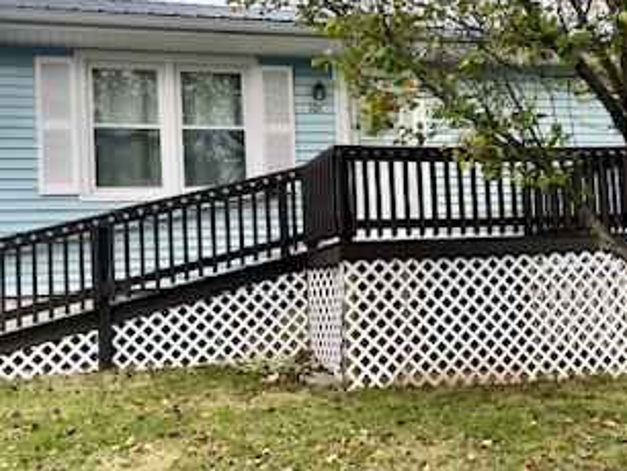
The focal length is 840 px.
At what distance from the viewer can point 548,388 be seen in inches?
273

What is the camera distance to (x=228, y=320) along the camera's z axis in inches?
313

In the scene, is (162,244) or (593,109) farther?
(593,109)

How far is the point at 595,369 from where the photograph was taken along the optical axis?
7538 millimetres

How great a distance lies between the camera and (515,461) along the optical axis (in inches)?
191

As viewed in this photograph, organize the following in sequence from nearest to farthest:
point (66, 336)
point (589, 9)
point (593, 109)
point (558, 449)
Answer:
point (589, 9) → point (558, 449) → point (66, 336) → point (593, 109)

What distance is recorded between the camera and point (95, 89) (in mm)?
9021

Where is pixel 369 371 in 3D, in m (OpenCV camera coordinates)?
(0.49, 1.15, 7.16)

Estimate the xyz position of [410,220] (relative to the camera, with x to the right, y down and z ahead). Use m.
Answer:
(0.86, -0.14, 7.32)

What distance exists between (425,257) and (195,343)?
226 centimetres

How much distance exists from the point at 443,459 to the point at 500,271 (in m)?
2.92

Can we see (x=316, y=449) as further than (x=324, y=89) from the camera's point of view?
No

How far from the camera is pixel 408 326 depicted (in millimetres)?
7343

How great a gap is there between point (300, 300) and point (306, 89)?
8.60 feet

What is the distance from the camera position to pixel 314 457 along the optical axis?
5071mm

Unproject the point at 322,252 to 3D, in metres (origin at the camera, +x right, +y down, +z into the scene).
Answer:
(0.09, 0.15, 7.52)

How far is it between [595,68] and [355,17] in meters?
1.35

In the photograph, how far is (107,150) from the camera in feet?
29.7

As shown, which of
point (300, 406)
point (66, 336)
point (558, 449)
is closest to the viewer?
point (558, 449)

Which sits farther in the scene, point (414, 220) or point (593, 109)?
point (593, 109)

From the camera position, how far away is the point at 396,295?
24.0 ft

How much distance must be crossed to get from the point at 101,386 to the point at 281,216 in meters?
2.22

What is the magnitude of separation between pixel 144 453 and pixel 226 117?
4915mm
